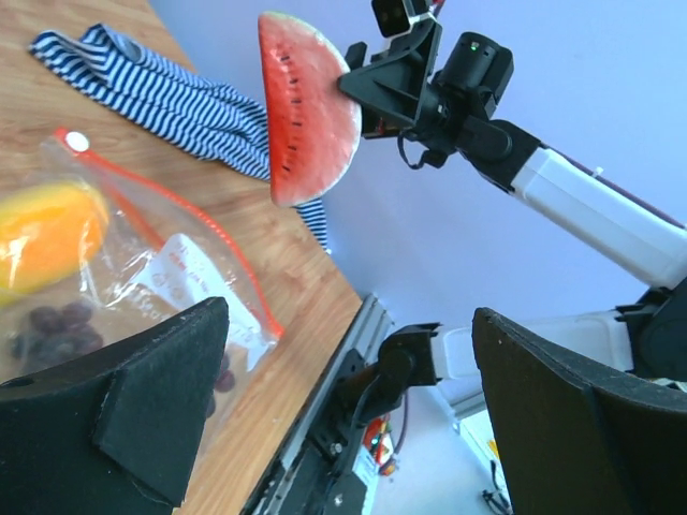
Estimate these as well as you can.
Taking the point where the gripper's fingers meet when closed as the origin, give the x, y, z location of the white label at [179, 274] in mm along the camera axes, x right, y down, z forward.

(-129, -9, 168)

If the gripper had to move its fingertip point to the watermelon slice, what x, y, z displacement in mm along the camera axes (x right, y down, z forward) would that be?

(-29, -136, 201)

